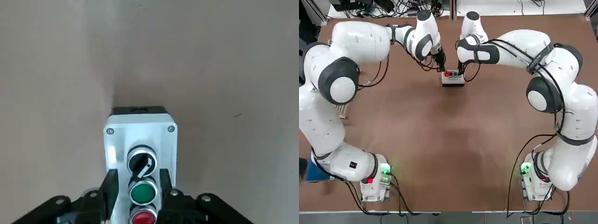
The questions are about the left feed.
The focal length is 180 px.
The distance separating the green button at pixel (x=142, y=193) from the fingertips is 0.03 meters.
